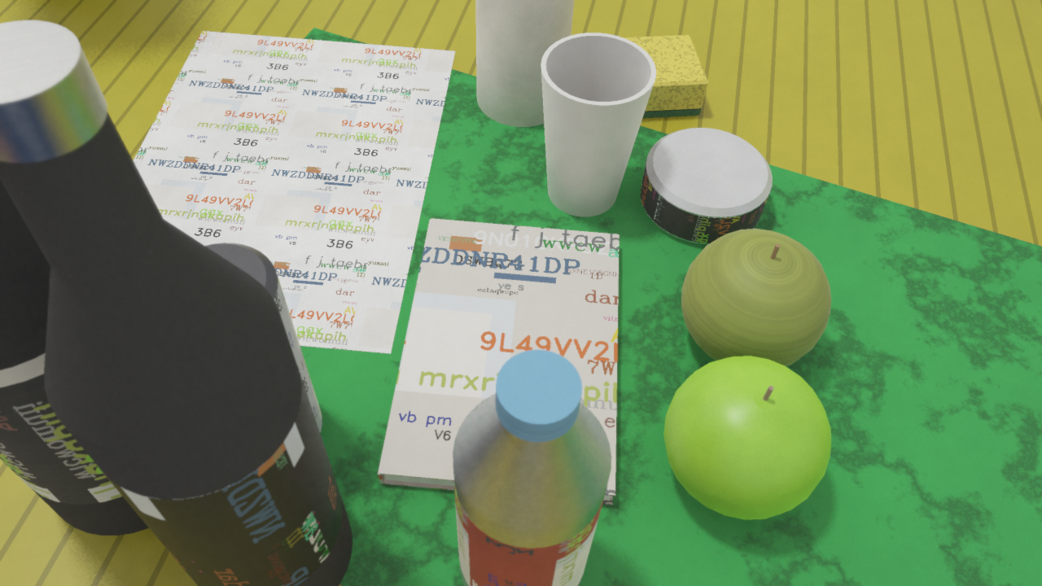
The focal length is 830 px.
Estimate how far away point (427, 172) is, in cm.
59.2
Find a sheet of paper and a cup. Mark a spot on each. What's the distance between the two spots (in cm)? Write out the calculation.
Sheet of paper: at (305, 168), depth ≈ 59.0 cm
Cup: at (592, 127), depth ≈ 49.7 cm
Offset across the image ≈ 19.6 cm
Depth offset = 59.0 - 49.7 = 9.3 cm
Straight-line distance = √(offset across the image² + depth offset²) = √(19.6² + 9.3²) = 21.7 cm
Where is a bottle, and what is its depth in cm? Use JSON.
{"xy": [162, 343], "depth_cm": 23.9}
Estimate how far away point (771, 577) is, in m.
0.42
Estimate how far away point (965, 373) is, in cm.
50.3
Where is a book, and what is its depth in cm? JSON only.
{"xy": [491, 321], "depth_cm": 50.0}
